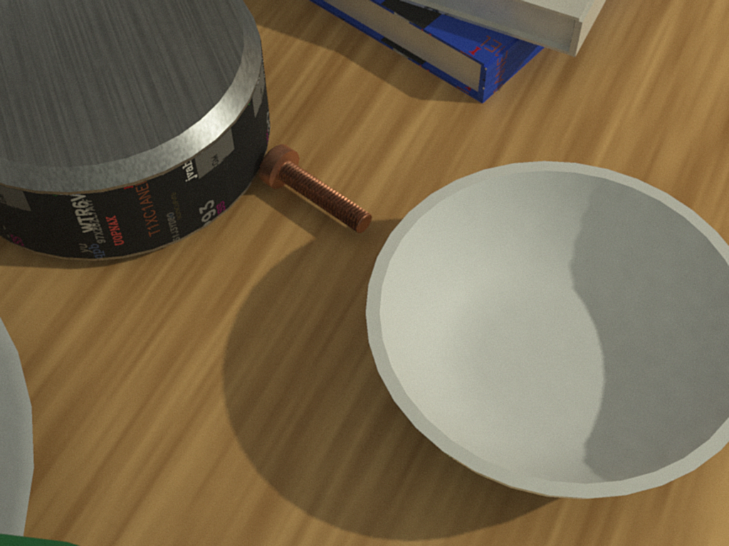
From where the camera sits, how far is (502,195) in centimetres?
25.3

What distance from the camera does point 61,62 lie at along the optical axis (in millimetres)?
259

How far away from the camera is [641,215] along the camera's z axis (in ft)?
0.819

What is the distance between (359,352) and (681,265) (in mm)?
78

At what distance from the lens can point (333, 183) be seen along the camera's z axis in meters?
0.282

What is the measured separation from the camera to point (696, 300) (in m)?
0.242

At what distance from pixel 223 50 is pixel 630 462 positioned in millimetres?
137

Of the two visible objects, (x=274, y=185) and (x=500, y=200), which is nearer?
(x=500, y=200)

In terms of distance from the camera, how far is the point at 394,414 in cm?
24.3

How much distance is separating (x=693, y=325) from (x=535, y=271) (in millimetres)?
39

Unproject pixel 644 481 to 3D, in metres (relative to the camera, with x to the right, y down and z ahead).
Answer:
(0.054, 0.041, 0.206)

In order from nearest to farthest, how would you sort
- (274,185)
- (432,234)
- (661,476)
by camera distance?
(661,476), (432,234), (274,185)

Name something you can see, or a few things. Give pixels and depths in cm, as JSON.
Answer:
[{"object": "bolt", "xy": [310, 187], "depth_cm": 27.1}]

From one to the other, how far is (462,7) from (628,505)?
14.4 cm

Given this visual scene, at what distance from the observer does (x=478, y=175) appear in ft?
0.820

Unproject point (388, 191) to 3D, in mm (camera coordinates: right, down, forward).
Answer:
(6, -22, 280)

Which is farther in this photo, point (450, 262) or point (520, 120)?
point (520, 120)

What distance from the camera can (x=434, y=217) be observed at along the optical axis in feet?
0.808
